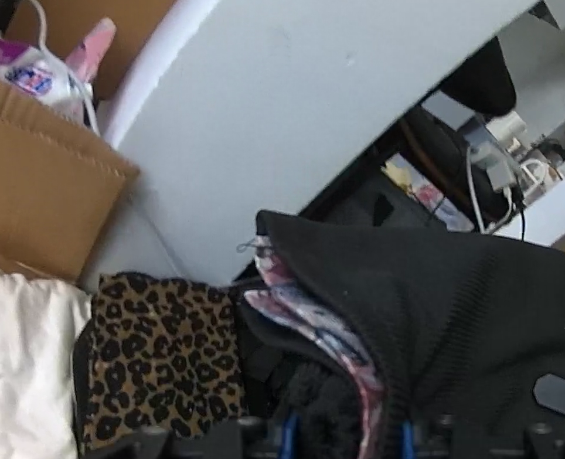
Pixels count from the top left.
As the crow flies, the leopard-print cloth seen at (162, 355) to the white curved panel seen at (320, 33) is 34.9 centimetres.
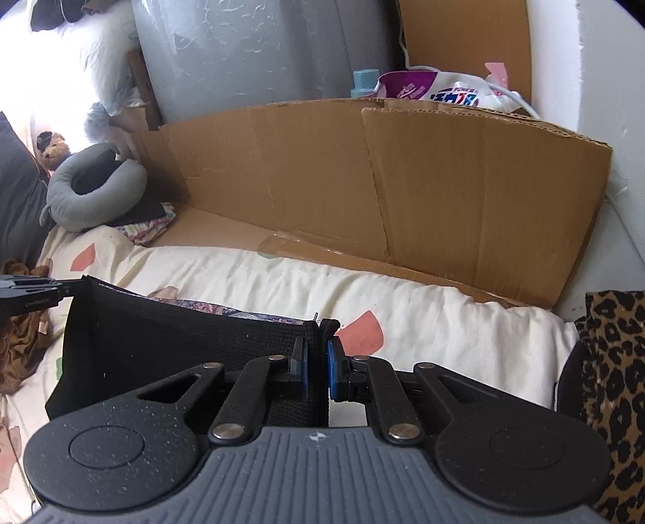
As the crow flies, the spot at (411, 87) to the spot at (188, 138) is 44.5 centimetres.
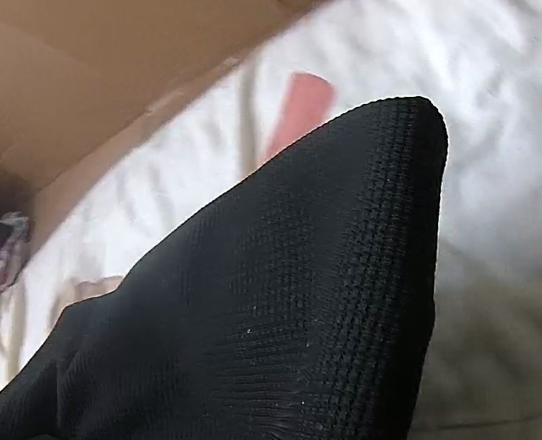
As the crow flies, the spot at (155, 185) to the spot at (9, 107) is 29.7 centimetres.
